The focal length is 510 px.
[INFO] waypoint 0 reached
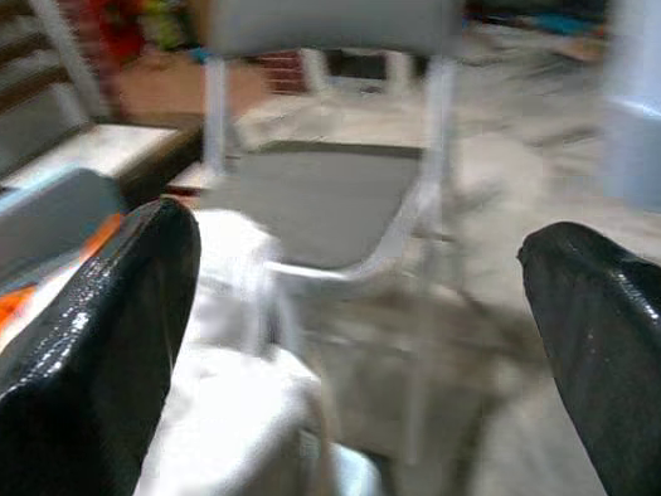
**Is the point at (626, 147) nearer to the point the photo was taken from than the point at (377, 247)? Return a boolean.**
true

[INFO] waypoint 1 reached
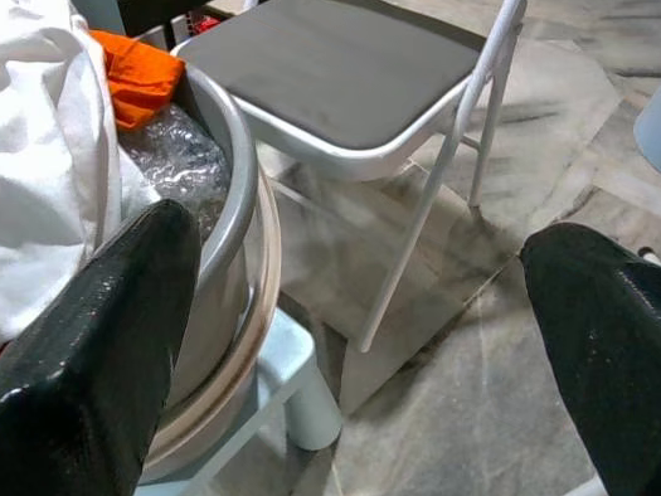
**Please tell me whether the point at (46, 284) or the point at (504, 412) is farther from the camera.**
the point at (504, 412)

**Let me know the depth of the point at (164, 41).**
95.0 cm

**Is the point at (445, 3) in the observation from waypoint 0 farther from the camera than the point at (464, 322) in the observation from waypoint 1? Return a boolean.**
false

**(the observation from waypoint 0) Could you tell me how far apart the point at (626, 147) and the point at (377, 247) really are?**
47.3 cm

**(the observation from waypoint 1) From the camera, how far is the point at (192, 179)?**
38.0 cm

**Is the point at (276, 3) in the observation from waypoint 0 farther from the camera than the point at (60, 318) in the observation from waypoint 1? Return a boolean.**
true

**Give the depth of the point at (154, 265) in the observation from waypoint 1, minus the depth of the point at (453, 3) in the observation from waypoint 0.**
-64.9 cm

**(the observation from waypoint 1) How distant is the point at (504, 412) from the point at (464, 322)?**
16.5 cm

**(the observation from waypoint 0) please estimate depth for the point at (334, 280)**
64.9 cm

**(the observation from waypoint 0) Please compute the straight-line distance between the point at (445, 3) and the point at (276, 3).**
29.5 cm

